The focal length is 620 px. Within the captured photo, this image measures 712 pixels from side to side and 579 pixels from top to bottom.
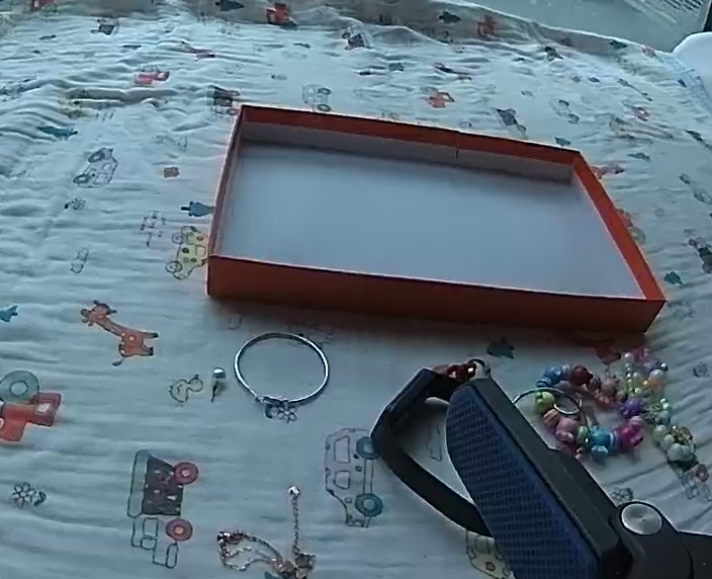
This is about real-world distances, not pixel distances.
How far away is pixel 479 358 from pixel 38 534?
24.8 cm

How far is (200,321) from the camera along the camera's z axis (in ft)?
1.134

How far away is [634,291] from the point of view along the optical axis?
427 mm

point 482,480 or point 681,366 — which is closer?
point 482,480

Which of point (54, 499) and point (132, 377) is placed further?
point (132, 377)

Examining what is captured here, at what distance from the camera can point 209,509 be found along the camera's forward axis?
263 millimetres

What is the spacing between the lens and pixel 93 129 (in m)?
0.475

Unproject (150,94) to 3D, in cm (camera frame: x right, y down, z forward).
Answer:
(-18.4, -17.8, 52.5)

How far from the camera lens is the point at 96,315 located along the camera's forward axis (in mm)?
331

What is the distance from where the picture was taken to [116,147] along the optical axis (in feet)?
1.506

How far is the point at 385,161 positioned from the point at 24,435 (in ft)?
1.167

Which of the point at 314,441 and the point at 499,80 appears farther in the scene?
the point at 499,80

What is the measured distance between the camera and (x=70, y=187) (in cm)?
41.0

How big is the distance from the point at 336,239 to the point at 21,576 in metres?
0.287

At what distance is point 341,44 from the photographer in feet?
2.202

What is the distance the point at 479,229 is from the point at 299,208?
137 millimetres

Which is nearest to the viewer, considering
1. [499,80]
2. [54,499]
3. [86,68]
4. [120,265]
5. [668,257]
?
[54,499]

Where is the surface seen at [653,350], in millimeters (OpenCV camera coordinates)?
(212, 48, 401)

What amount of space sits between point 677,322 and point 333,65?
0.428 meters

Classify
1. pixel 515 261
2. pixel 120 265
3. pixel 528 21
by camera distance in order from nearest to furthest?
pixel 120 265 → pixel 515 261 → pixel 528 21

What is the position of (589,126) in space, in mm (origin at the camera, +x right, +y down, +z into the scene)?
(269, -168, 648)

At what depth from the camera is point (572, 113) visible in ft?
2.173

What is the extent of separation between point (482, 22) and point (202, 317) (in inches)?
24.05
